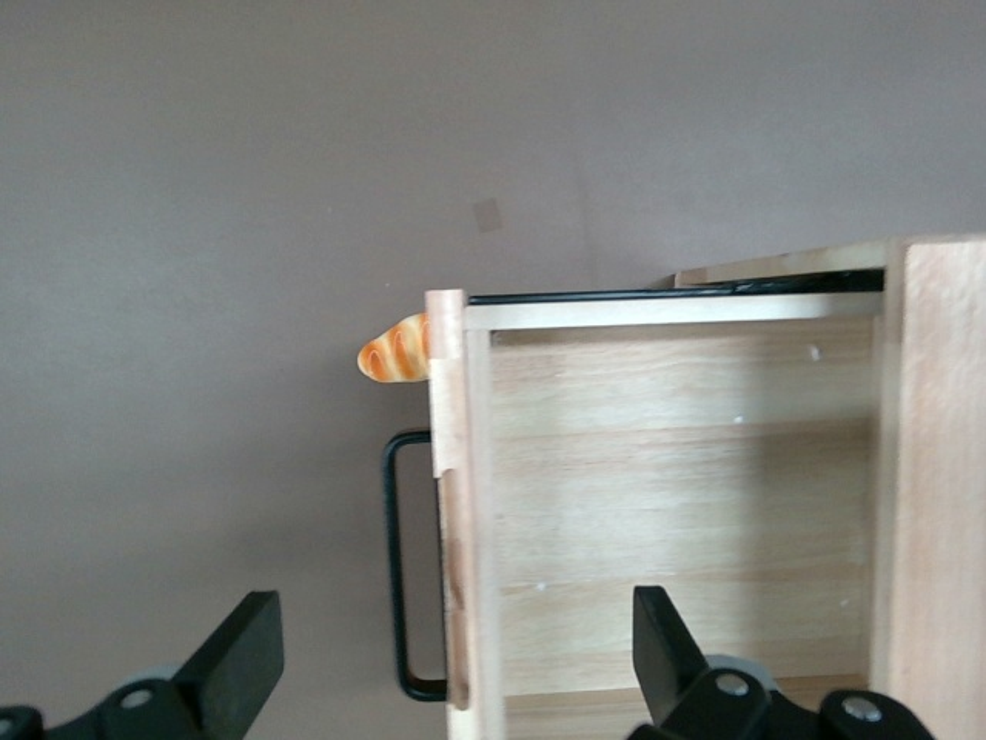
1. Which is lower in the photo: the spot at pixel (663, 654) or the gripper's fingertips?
The spot at pixel (663, 654).
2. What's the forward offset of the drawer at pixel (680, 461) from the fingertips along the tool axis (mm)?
About 236 mm.
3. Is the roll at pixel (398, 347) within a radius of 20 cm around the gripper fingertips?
Nope.
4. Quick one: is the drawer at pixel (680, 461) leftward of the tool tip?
Nope.
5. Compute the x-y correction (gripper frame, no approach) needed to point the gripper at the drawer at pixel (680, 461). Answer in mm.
Right: 137 mm, then down: 43 mm.
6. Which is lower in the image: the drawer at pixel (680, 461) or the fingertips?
The fingertips.
